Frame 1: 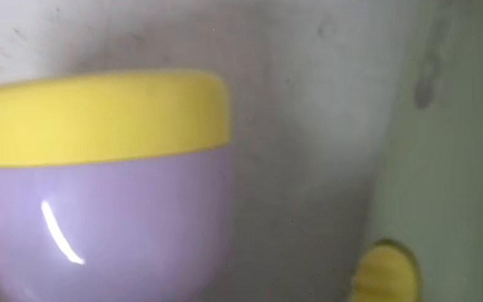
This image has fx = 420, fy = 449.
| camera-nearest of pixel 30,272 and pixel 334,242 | pixel 30,272 |
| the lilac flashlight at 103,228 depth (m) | 0.055 |
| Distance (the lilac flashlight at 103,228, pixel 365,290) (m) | 0.049 |
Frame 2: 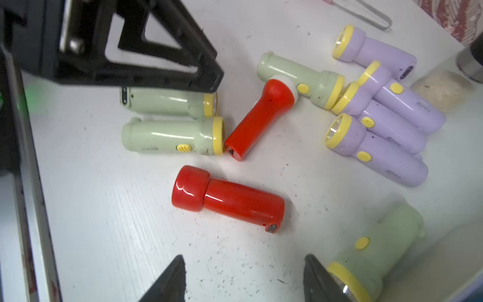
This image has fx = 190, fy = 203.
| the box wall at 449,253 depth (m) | 0.191 |
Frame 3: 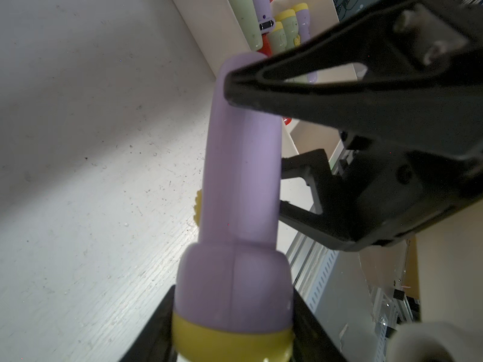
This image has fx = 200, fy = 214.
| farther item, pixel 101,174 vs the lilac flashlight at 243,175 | pixel 101,174 |
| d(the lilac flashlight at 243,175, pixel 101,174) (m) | 0.169 |
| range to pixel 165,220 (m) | 0.221 |
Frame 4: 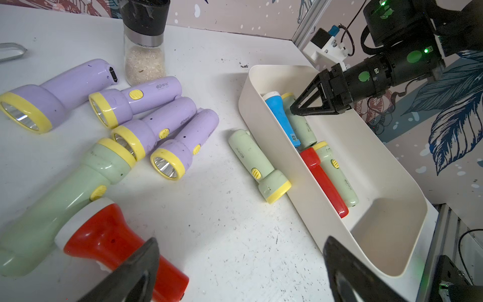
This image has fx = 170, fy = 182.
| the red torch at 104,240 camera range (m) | 0.147 |
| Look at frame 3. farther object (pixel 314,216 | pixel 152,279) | pixel 152,279 |
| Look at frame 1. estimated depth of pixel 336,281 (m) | 0.105 |
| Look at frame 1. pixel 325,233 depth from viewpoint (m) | 0.105 |
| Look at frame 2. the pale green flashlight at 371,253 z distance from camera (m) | 0.192 |
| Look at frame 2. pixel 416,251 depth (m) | 0.226 |
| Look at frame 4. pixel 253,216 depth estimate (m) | 0.255 |
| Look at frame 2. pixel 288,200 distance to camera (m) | 0.244 |
